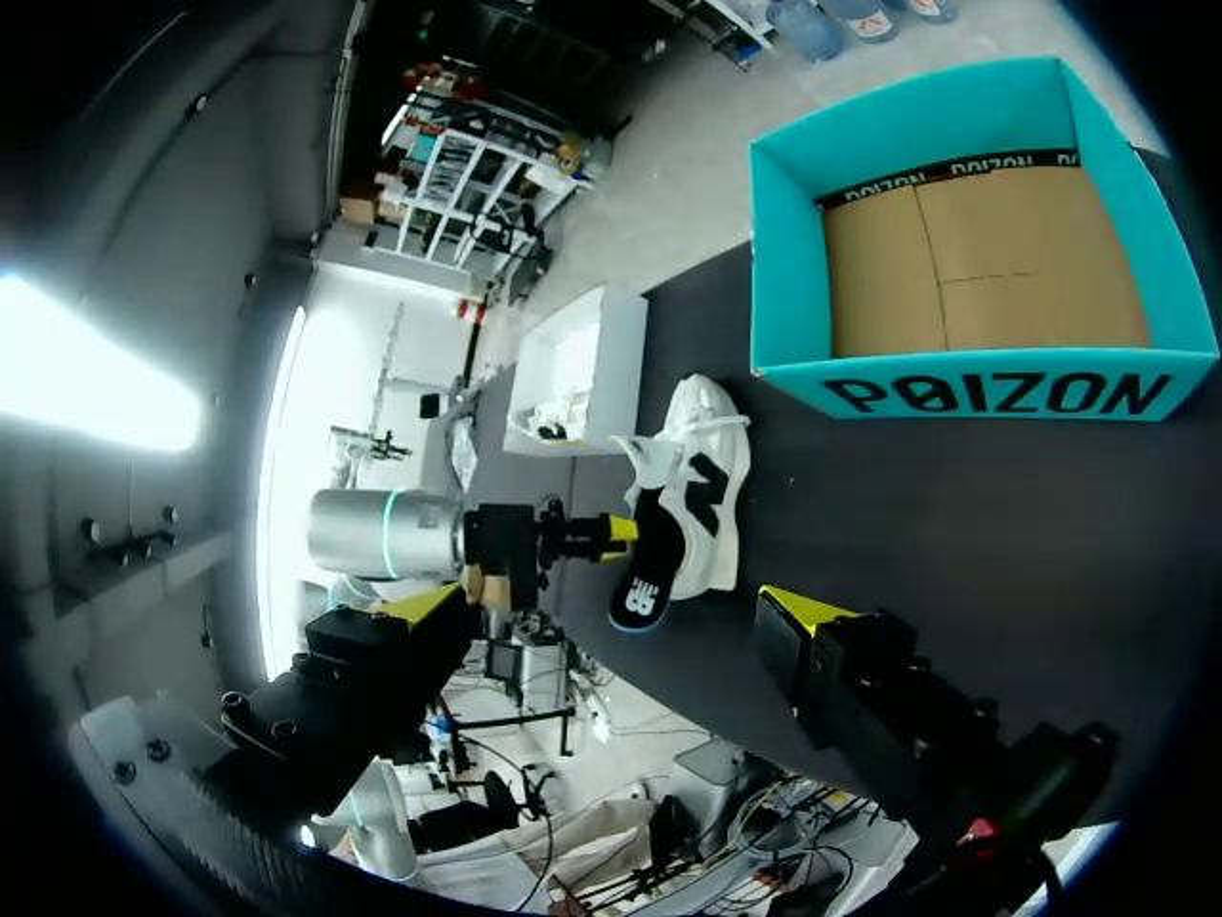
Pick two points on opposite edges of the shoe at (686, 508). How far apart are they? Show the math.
True span ≈ 26.6 cm
Edge pixels: (679, 383), (692, 597)
Apparent span = √((692 - 679)² + (597 - 383)²) = 214 px
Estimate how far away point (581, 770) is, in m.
1.86
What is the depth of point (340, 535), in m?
0.35
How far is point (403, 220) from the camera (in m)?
3.81
